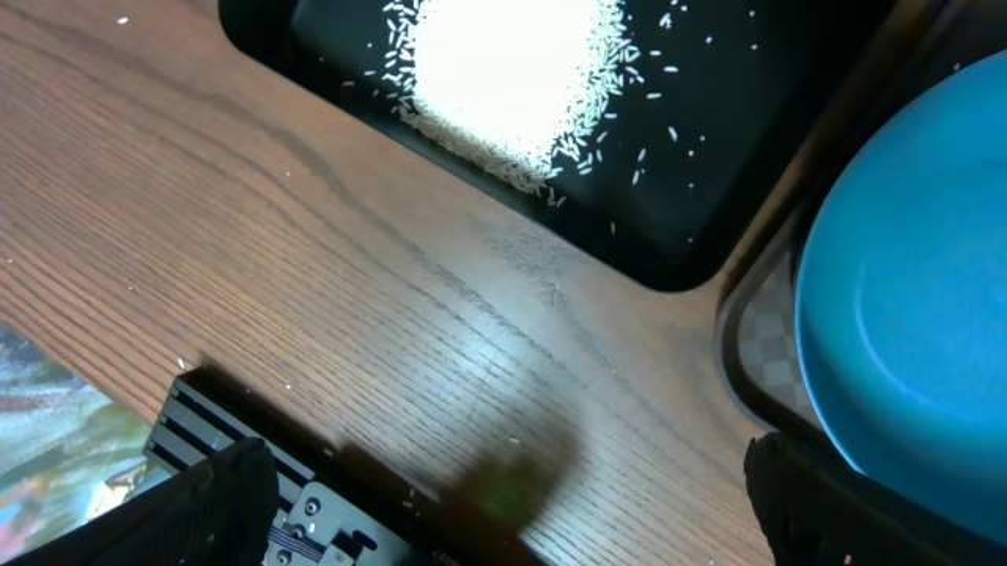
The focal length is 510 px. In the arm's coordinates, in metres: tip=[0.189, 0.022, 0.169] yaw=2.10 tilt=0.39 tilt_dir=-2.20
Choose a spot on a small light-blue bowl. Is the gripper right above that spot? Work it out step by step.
Small light-blue bowl: pixel (900, 324)
Spot straight below the gripper: (561, 315)
Offset right in the image ≈ 0.161 m
Offset up in the image ≈ 0.003 m
Image right, in the arm's axes = (cos(yaw), sin(yaw)) = (cos(2.10), sin(2.10)) = (-0.505, 0.863)
Image up, in the arm's axes = (-sin(yaw), cos(yaw)) = (-0.863, -0.505)
Move = offset right * image right + offset up * image up = 0.161 * (-0.505, 0.863) + 0.003 * (-0.863, -0.505) = (-0.084, 0.137) m
Goal = tip + move = (0.189, 0.022) + (-0.084, 0.137) = (0.105, 0.159) m
Distance to move = sqrt((-0.084)^2 + 0.137^2) = 0.161 m
Lined up (within 0.02 m)? 0.161 >= 0.02, so no
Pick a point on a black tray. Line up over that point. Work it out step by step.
Black tray: pixel (746, 95)
Spot straight below the gripper: (561, 315)
Offset right in the image ≈ 0.086 m
Offset up in the image ≈ 0.111 m
Image right, in the arm's axes = (cos(yaw), sin(yaw)) = (cos(2.10), sin(2.10)) = (-0.505, 0.863)
Image up, in the arm's axes = (-sin(yaw), cos(yaw)) = (-0.863, -0.505)
Move = offset right * image right + offset up * image up = 0.086 * (-0.505, 0.863) + 0.111 * (-0.863, -0.505) = (-0.139, 0.018) m
Goal = tip + move = (0.189, 0.022) + (-0.139, 0.018) = (0.050, 0.040) m
Distance to move = sqrt((-0.139)^2 + 0.018^2) = 0.140 m
Already lined up (within 0.02 m)? 0.140 >= 0.02, so no
